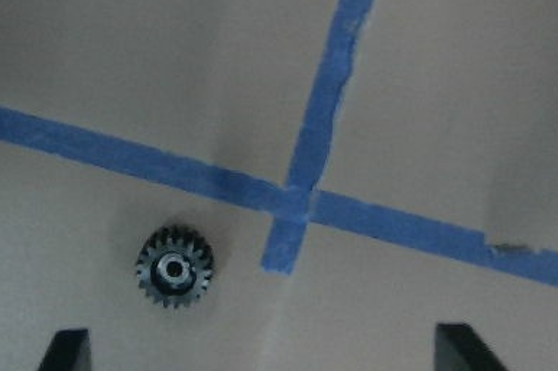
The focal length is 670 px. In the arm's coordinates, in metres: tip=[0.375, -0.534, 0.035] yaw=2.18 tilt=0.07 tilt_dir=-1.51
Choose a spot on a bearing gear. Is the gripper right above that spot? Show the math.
Bearing gear: pixel (175, 257)
Spot straight below the gripper: (257, 293)
Offset right in the image: about -0.023 m
Offset up in the image: about 0.012 m
Image right, in the arm's axes = (cos(yaw), sin(yaw)) = (cos(2.18), sin(2.18)) = (-0.572, 0.820)
Image up, in the arm's axes = (-sin(yaw), cos(yaw)) = (-0.820, -0.572)
Move = offset right * image right + offset up * image up = -0.023 * (-0.572, 0.820) + 0.012 * (-0.820, -0.572) = (0.003, -0.026) m
New position = tip + move = (0.375, -0.534) + (0.003, -0.026) = (0.378, -0.560) m
Length of the move = sqrt(0.003^2 + (-0.026)^2) = 0.026 m
Lined up (within 0.02 m)? 0.026 >= 0.02, so no
